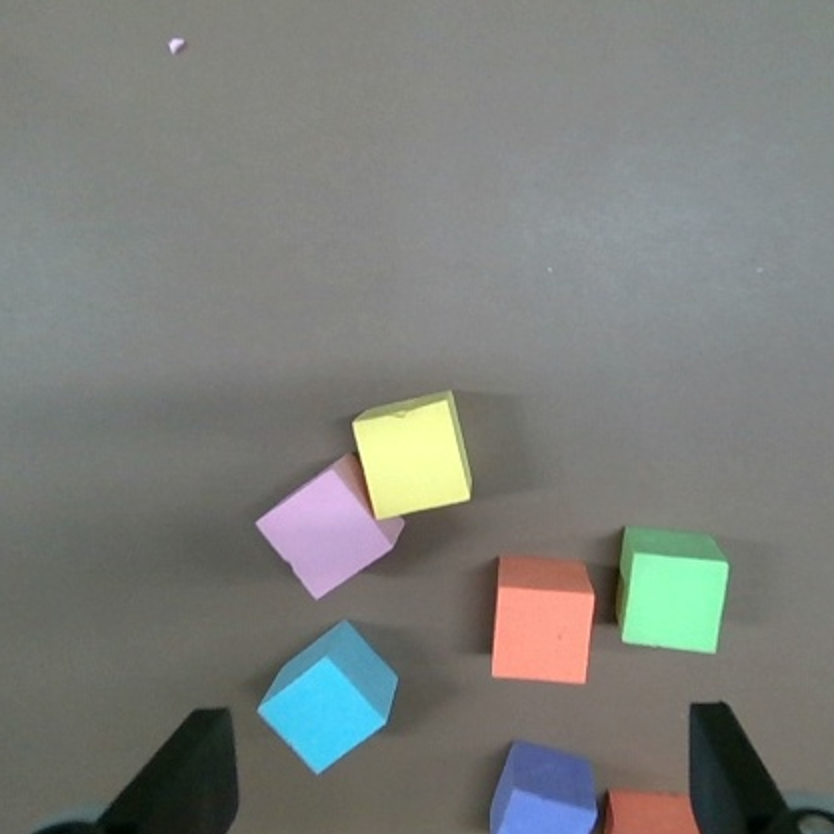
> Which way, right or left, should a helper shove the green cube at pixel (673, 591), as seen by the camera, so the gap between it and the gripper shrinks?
left
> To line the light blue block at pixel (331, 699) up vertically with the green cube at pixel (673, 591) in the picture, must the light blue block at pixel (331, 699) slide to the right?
yes
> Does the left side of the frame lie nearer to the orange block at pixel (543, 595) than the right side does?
no
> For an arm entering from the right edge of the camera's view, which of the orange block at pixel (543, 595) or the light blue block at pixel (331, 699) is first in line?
the orange block
